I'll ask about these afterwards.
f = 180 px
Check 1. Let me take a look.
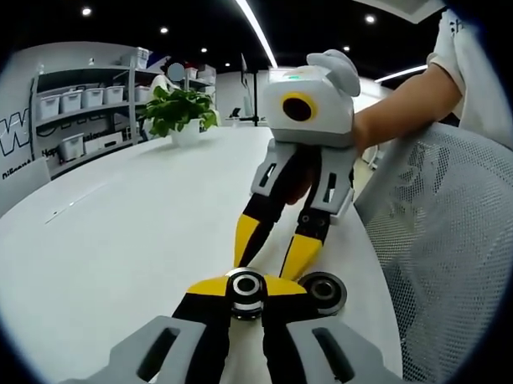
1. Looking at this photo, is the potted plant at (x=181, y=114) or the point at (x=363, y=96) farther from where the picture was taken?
point at (x=363, y=96)
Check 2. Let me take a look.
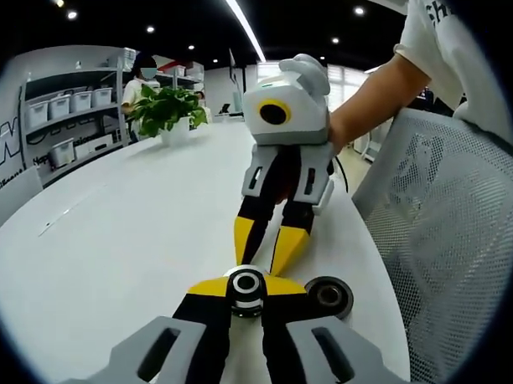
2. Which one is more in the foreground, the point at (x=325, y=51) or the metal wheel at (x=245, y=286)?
metal wheel at (x=245, y=286)
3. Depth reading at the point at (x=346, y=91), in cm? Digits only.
452.5
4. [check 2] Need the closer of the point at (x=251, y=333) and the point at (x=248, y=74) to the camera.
point at (x=251, y=333)
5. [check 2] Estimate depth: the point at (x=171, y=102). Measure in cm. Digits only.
60.7
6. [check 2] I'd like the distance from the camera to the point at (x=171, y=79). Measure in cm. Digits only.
274.3
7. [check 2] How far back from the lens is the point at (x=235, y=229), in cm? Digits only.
15.8
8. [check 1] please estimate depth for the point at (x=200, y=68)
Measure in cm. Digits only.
359.6
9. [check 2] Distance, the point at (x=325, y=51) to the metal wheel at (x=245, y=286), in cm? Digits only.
559.4
